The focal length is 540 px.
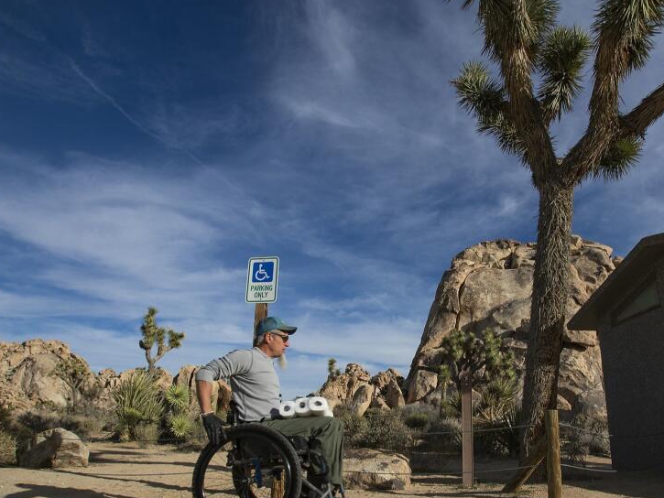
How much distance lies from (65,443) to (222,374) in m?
6.76

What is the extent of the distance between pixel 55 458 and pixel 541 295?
8606 millimetres

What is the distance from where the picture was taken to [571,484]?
7.19 metres

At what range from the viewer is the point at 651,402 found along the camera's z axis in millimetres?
8274

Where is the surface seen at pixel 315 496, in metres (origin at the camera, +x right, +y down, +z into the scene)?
(-0.11, 1.95, 4.29)

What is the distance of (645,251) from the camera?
8.04 m

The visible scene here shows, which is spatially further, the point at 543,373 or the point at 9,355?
the point at 9,355

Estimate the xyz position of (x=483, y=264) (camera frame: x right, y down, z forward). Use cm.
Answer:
(1003, 100, 3481)

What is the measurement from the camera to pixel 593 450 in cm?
1324

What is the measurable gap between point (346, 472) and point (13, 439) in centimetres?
741

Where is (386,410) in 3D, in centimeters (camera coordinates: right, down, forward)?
(207, 595, 1973)

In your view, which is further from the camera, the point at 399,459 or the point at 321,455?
the point at 399,459

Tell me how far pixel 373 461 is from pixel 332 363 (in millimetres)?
27441

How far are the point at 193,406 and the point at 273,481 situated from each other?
1954 cm

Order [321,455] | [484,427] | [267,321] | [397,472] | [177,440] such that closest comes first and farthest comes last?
1. [321,455]
2. [267,321]
3. [397,472]
4. [484,427]
5. [177,440]

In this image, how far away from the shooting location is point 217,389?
2694 cm

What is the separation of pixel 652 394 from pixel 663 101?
477 cm

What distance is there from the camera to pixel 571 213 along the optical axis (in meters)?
8.21

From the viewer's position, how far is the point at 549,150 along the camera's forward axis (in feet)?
28.1

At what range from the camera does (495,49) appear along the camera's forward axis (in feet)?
28.6

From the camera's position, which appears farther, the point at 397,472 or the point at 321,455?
the point at 397,472

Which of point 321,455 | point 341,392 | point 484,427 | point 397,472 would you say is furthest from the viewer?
point 341,392

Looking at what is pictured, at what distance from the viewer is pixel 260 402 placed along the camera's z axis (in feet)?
15.5
